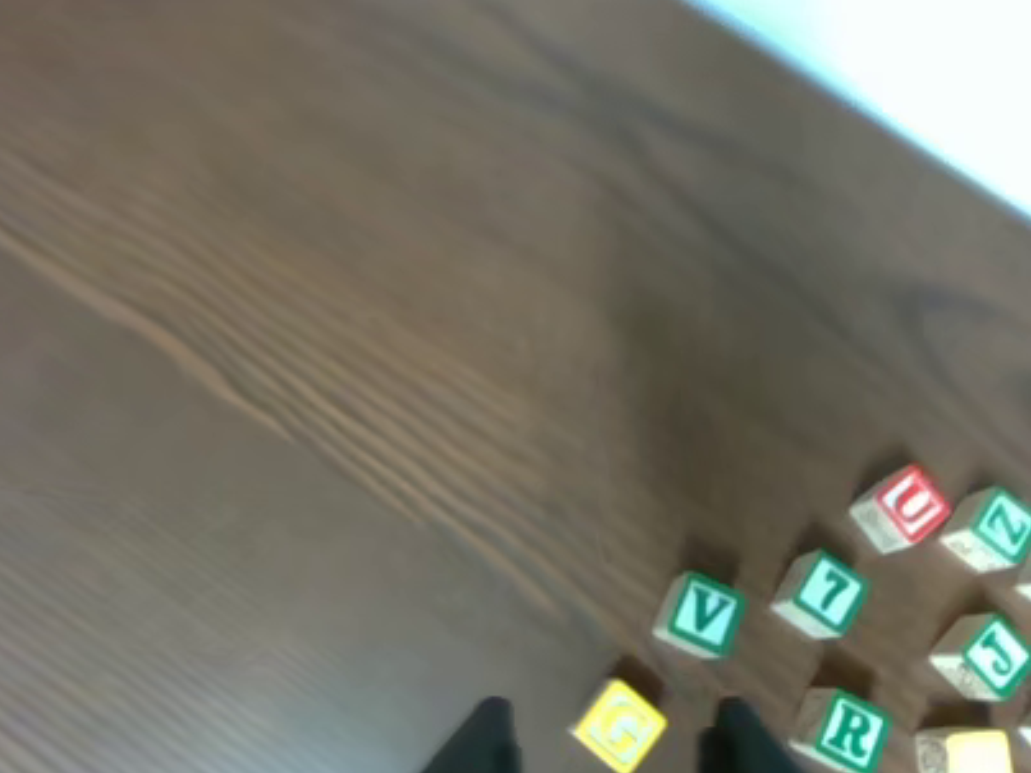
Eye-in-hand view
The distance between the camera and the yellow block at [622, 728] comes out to 357mm.
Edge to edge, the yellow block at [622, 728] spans 32mm.
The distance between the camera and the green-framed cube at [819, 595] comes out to 385mm.
